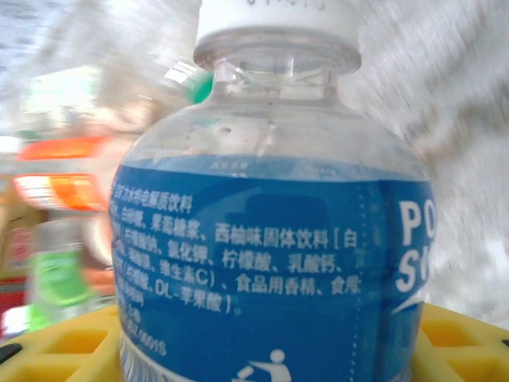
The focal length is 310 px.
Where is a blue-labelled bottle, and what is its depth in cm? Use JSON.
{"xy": [273, 215], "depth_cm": 5.0}
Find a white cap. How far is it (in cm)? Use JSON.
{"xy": [331, 17], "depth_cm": 6.5}
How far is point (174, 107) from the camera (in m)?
0.268
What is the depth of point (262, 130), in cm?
6.1
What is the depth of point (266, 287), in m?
0.049
